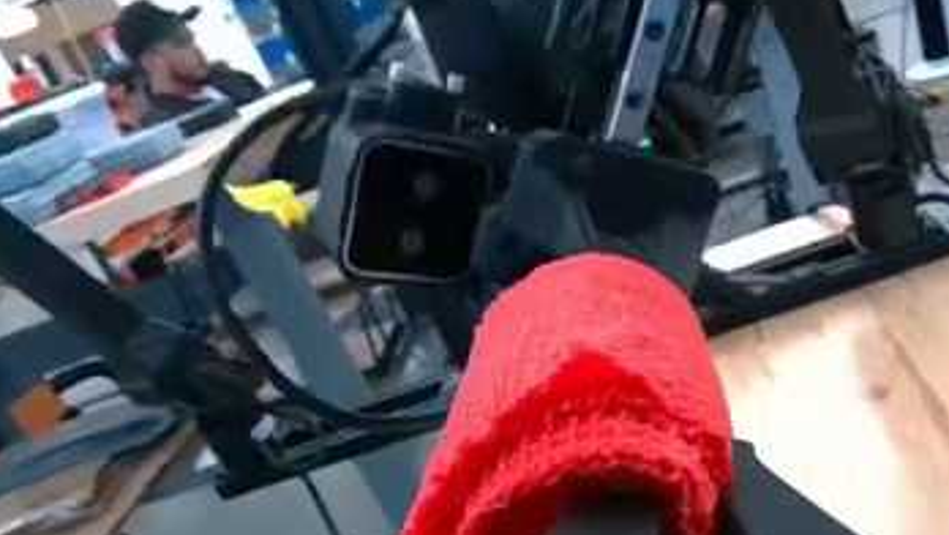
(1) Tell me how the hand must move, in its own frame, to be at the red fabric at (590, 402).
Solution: Left: 11mm, up: 15mm, back: 7mm
